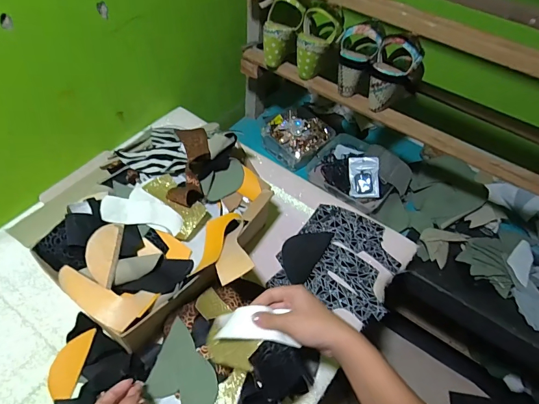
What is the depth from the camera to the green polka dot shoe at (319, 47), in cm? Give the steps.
Opposite edges: (332, 14), (299, 76)
True size across the line of sight ~ 14.7 cm
Size in the image = sqrt((332 - 299)**2 + (76 - 14)**2) = 70 px
Focal length ~ 360 px
Depth = focal length * true size / size in the image = 360 * 14.7 / 70 = 75.6 cm
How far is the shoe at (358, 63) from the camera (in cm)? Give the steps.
Opposite edges: (370, 23), (341, 95)
True size across the line of sight ~ 15.8 cm
Size in the image = sqrt((370 - 341)**2 + (95 - 23)**2) = 78 px
Depth = focal length * true size / size in the image = 360 * 15.8 / 78 = 72.9 cm
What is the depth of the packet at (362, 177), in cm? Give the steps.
Opposite edges: (364, 156), (364, 198)
True size across the line of sight ~ 10.1 cm
Size in the image = 198 - 156 = 42 px
Depth = focal length * true size / size in the image = 360 * 10.1 / 42 = 86.6 cm
